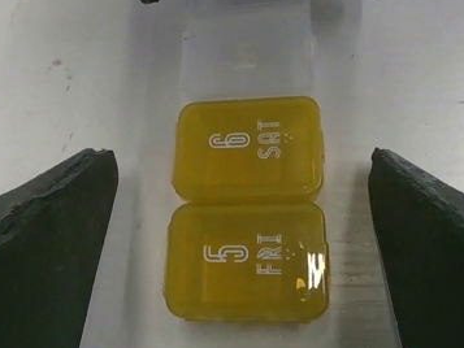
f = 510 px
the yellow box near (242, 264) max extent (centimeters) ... 4.1
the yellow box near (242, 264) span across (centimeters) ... 2.7
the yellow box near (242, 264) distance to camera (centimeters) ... 12.6
